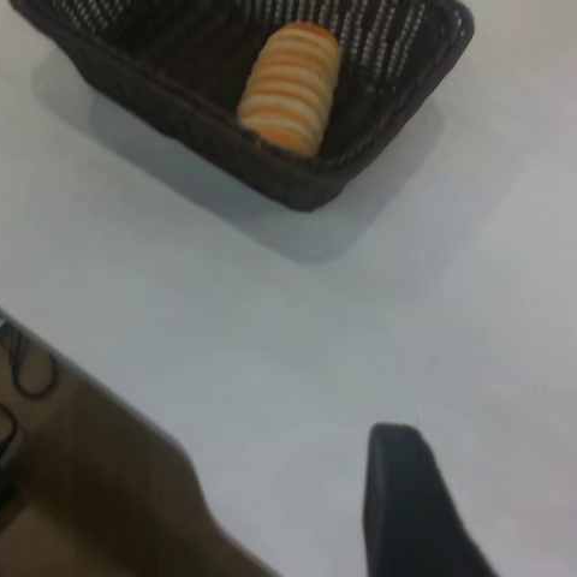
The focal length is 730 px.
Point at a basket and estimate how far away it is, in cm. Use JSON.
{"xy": [172, 60], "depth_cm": 59.9}
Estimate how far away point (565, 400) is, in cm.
46.2
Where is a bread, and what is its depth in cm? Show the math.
Location: (287, 96)
Endpoints: (252, 68), (332, 98)
Span in pixels = √((332 - 252)² + (98 - 68)²) = 85 px
Actual span ≈ 6.3 cm
Distance from the camera = focal length × actual span / span in pixels = 730 × 6.3 / 85 = 54.1 cm
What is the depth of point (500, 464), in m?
0.441
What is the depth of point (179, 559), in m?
1.192
